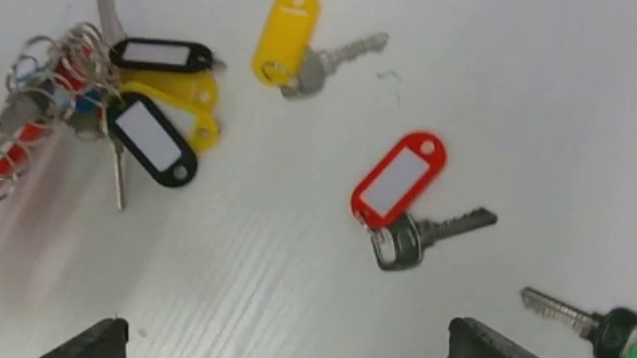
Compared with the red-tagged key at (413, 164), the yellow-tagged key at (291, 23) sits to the left in the photo.
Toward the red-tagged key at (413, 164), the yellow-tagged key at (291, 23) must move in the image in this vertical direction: down.
